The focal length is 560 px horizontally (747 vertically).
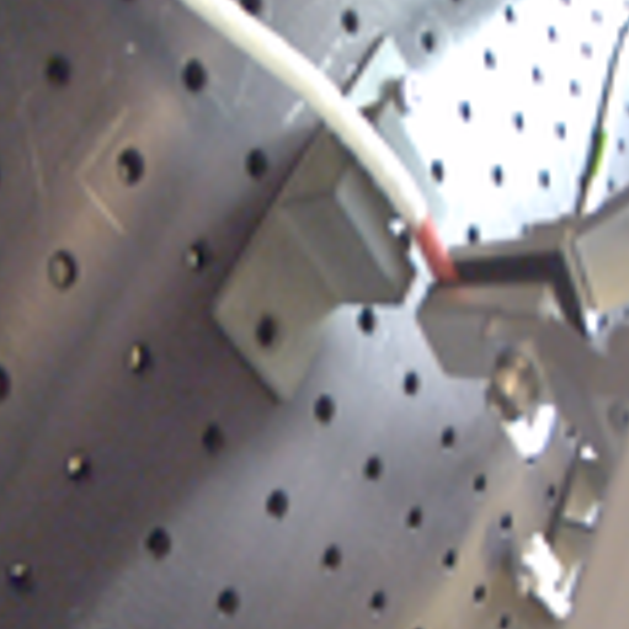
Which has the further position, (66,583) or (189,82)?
(189,82)

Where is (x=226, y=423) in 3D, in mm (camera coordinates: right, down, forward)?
(-23, 21, 142)

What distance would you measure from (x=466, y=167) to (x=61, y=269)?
0.139 m

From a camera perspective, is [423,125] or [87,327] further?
[423,125]

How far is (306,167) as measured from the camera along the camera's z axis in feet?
0.478

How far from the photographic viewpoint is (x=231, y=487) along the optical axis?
143 millimetres

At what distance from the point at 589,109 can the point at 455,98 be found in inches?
4.31

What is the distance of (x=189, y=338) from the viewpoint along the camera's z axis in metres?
0.136

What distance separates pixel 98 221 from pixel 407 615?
138 mm

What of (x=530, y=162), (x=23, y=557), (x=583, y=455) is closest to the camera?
(x=23, y=557)

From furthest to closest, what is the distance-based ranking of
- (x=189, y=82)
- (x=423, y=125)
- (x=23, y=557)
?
1. (x=423, y=125)
2. (x=189, y=82)
3. (x=23, y=557)

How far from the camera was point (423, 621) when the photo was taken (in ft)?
0.611

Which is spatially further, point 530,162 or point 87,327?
point 530,162

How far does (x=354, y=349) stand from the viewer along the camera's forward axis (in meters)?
0.166

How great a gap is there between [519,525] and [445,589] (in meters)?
0.048

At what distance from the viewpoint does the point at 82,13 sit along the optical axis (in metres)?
0.117

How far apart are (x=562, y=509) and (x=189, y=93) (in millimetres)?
209

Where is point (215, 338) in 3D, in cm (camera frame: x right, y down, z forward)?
(-2.5, 0.5, 14.0)

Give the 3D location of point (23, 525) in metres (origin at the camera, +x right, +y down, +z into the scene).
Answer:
(-0.065, 0.036, 0.112)

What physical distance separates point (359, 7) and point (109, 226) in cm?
9.4

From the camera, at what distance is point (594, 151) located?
0.842 ft

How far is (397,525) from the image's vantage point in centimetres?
17.7

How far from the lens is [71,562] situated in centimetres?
11.8
